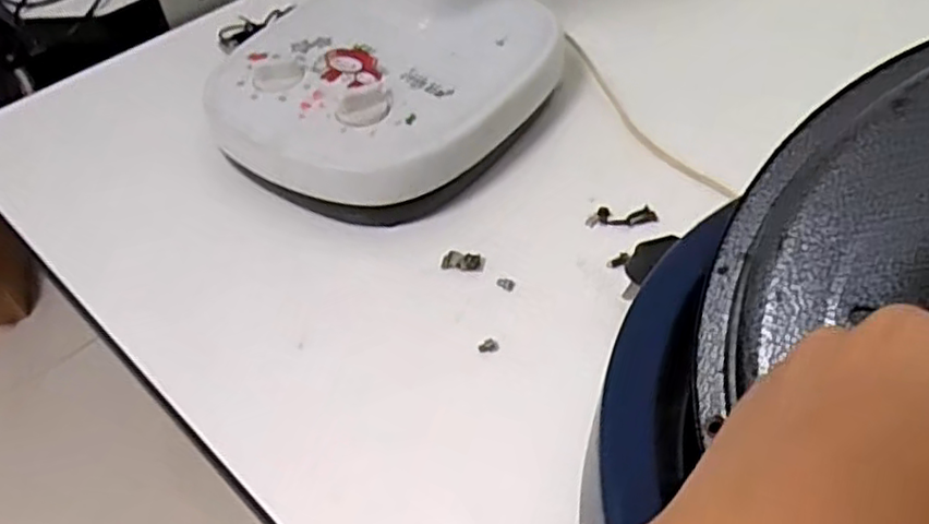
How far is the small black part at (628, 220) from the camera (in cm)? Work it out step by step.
Opposite edges: (585, 220), (658, 219)
Actual span ≈ 4.1 cm
Apparent span = √((658 − 585)² + (220 − 219)²) = 73 px
Focal length ≈ 710 px
Distance from the camera = focal length × actual span ÷ apparent span = 710 × 4.1 ÷ 73 = 39.9 cm
